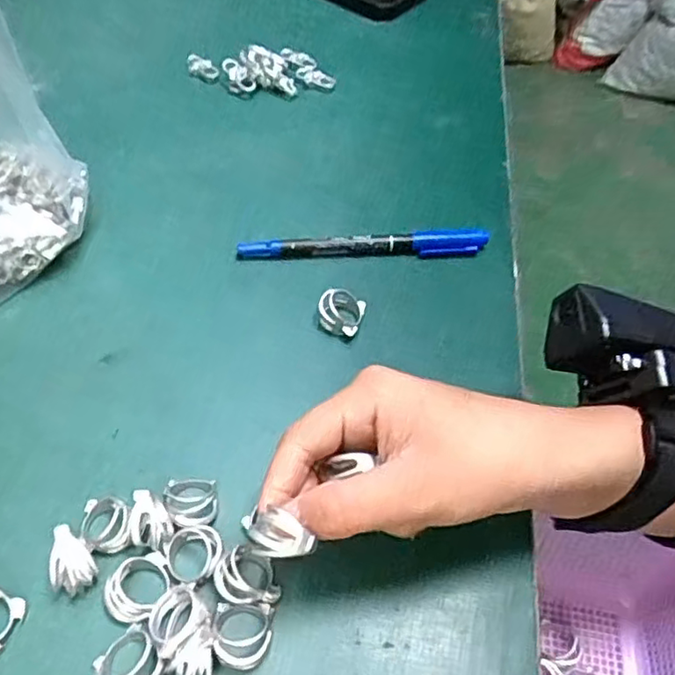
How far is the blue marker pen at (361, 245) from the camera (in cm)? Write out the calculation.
Opposite edges: (235, 253), (489, 242)
Real span across the view ≈ 14.5 cm
Apparent span = √((489 - 235)² + (253 - 242)²) = 254 px
Focal length ≈ 630 px
Depth = focal length × real span / apparent span = 630 × 14.5 / 254 = 36.0 cm
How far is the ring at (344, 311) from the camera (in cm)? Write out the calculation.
Opposite edges: (317, 303), (362, 321)
Real span across the view ≈ 2.5 cm
Apparent span = √((362 - 317)² + (321 - 303)²) = 48 px
Depth = focal length × real span / apparent span = 630 × 2.5 / 48 = 32.8 cm
